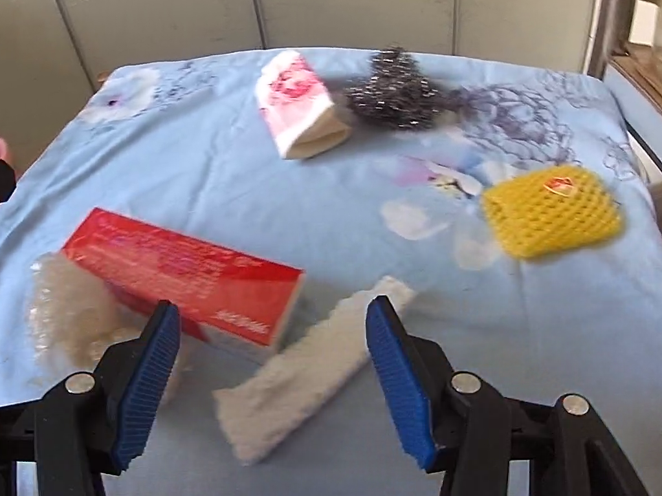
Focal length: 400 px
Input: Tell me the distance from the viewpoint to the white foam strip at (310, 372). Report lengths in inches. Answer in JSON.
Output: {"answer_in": 5.9}
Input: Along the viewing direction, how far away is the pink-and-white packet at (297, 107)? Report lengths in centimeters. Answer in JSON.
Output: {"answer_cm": 26.3}
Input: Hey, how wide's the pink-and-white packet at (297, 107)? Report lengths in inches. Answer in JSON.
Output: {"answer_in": 2.0}
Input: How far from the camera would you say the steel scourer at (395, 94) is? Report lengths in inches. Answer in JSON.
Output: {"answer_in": 9.9}
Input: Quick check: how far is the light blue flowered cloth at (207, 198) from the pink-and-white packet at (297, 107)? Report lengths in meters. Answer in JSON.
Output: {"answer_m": 0.086}
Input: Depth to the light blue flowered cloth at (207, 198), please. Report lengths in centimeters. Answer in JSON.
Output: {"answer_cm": 25.3}
